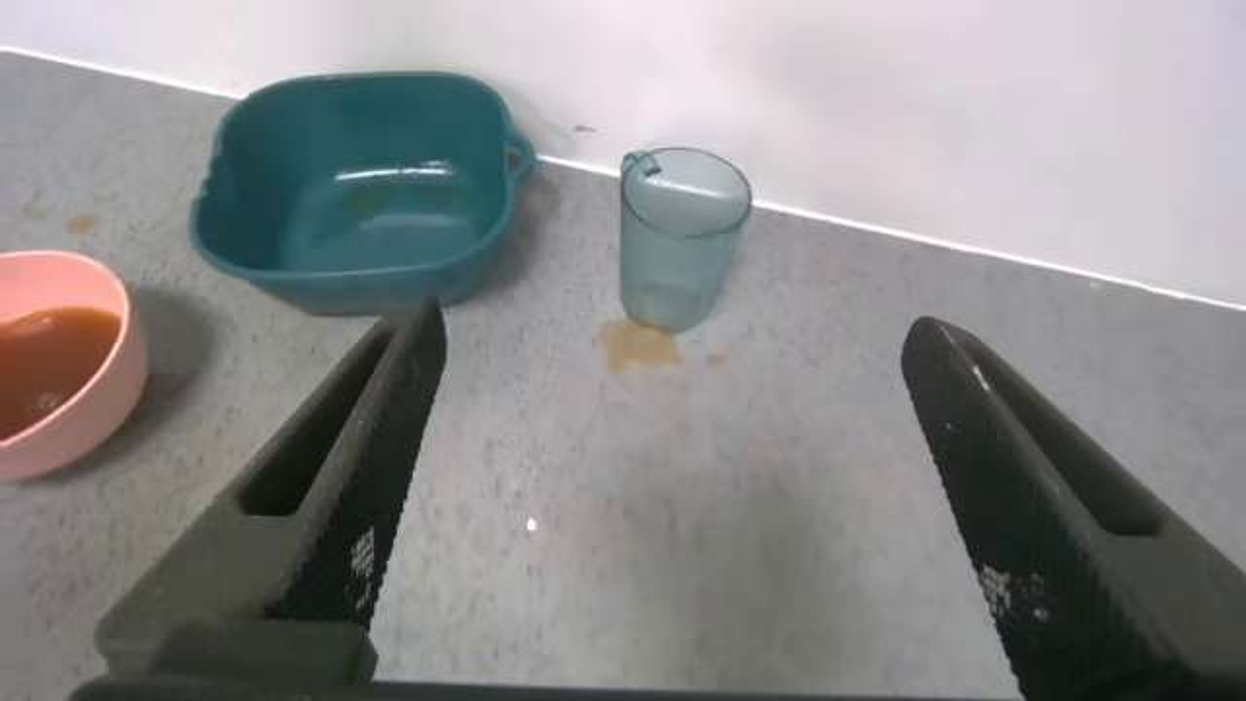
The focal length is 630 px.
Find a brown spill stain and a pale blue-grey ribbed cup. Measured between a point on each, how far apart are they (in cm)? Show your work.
Brown spill stain: pixel (643, 349), depth ≈ 46.3 cm
Pale blue-grey ribbed cup: pixel (680, 238), depth ≈ 38.1 cm
Offset in the image plane ≈ 6.8 cm
Depth offset = 46.3 - 38.1 = 8.2 cm
Distance = √(offset in the image plane² + depth offset²) = √(6.8² + 8.2²) = 10.7 cm
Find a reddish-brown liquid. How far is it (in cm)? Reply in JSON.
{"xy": [36, 361], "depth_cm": 40.1}
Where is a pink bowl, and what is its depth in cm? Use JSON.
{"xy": [111, 398], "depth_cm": 35.9}
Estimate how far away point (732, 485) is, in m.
0.407
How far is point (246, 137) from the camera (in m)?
0.465
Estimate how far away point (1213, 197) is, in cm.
46.0
